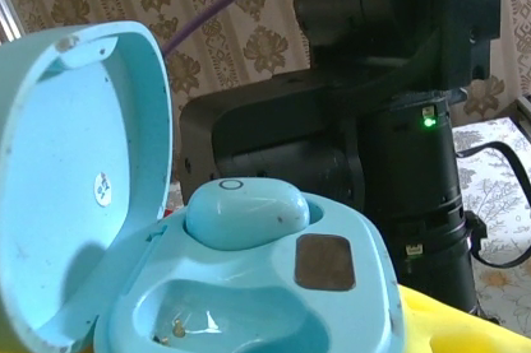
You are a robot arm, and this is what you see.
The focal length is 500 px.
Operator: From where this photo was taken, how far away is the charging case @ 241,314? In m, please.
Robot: 0.069 m
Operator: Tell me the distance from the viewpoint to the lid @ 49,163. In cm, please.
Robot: 6.5 cm
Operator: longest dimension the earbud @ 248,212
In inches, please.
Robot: 0.8 in
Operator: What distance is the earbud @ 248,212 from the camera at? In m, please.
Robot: 0.084 m
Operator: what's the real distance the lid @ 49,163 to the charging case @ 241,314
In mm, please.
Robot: 33 mm
